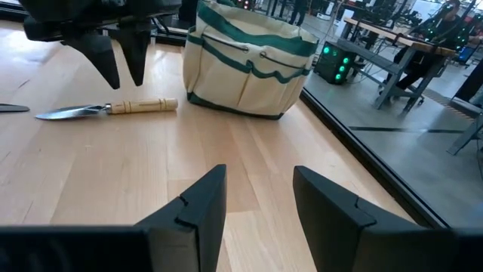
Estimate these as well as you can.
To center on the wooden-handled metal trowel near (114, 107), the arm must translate left.
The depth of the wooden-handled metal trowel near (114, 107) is 34 cm.
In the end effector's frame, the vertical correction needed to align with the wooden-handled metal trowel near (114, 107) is 3 cm down.
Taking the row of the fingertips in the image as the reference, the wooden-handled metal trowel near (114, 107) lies above it.
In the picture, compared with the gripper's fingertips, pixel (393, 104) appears higher.
